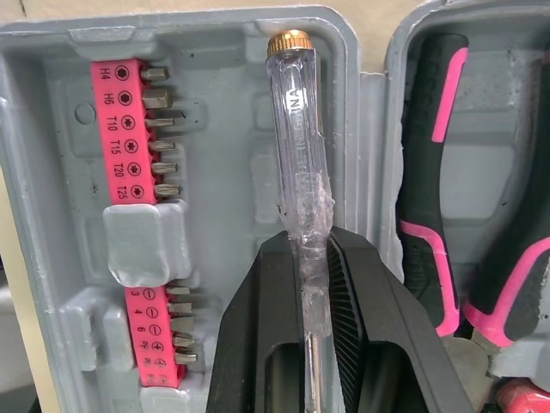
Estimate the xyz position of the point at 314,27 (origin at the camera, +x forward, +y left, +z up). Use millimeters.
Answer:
(96, -11, 51)

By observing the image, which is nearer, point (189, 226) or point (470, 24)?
point (470, 24)

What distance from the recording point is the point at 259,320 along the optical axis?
2.42 inches

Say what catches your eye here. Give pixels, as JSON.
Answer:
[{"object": "clear-handled screwdriver", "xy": [296, 145]}]

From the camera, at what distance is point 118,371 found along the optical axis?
145 mm

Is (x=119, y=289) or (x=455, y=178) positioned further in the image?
(x=119, y=289)

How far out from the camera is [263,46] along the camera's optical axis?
0.332 feet

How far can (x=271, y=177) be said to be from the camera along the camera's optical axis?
118 mm

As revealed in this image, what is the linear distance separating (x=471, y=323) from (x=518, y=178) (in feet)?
0.18

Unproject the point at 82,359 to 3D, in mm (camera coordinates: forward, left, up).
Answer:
(138, 80, -62)

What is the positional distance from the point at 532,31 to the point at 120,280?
0.520 feet

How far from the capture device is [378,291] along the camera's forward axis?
0.07 m

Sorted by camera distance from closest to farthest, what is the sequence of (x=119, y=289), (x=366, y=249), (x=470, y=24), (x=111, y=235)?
(x=366, y=249) → (x=470, y=24) → (x=111, y=235) → (x=119, y=289)

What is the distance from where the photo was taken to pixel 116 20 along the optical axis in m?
0.10

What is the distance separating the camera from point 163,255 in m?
0.12

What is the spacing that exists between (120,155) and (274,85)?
0.188ft

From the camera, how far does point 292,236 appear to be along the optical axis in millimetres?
93

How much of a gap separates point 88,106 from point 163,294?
7.5 centimetres
